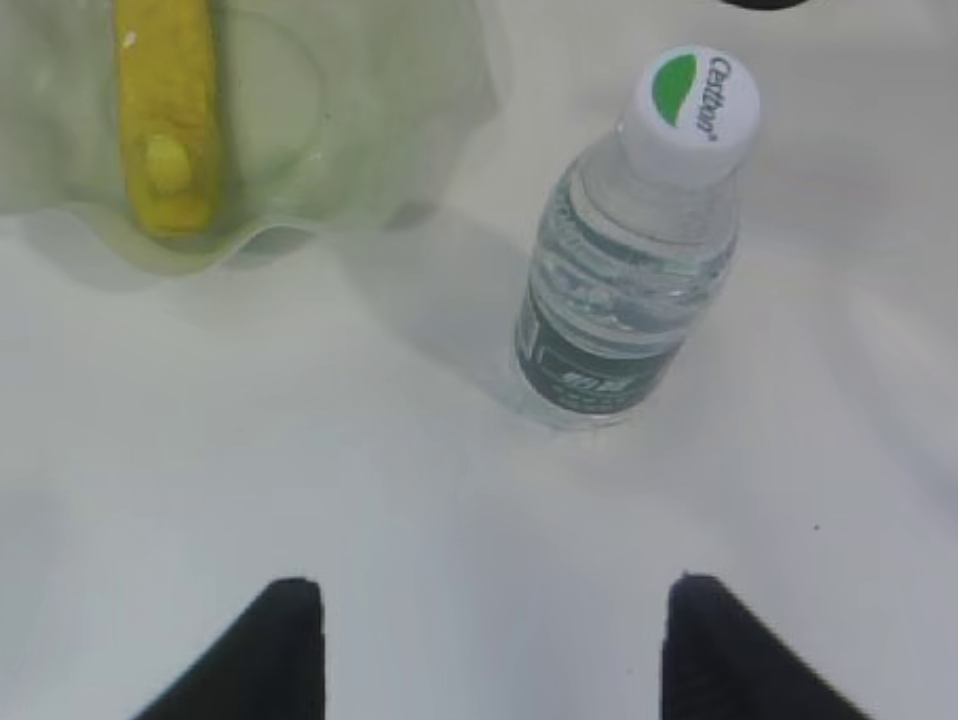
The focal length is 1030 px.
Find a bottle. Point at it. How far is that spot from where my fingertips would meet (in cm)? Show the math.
Where the fingertips would meet: at (496, 652), depth ≈ 12.0 cm
Bottle: at (631, 256), depth ≈ 28.8 cm
Forward = object depth - fingertip depth = 28.8 - 12.0 = 16.8 cm
Right of the fingertips ≈ 4.1 cm
Down from the fingertips ≈ -6.6 cm
Straight-line distance = √(forward² + right² + down²) = √(16.8² + 4.1² + (-6.6)²) = 18.5 cm
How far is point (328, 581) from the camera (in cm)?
37.6
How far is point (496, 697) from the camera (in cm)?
36.5
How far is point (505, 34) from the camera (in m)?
0.47
